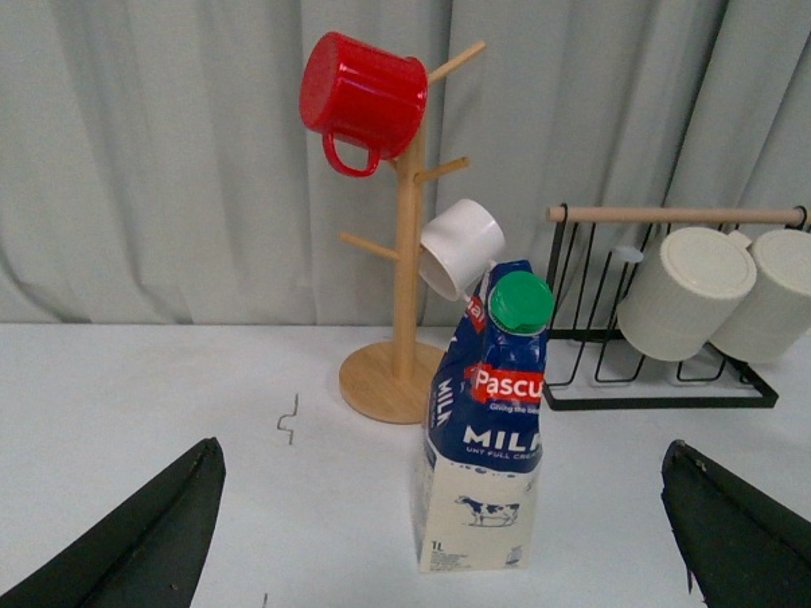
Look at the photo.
The separation between the fingertips and the green cap at (521, 299) measures 17.7 centimetres.
The along-axis distance from the fingertips to the wooden mug tree at (386, 377) works out to 35.6 centimetres.
With respect to the gripper tips, the lateral displacement of the wooden mug tree at (386, 377) is 0.6 centimetres to the left.
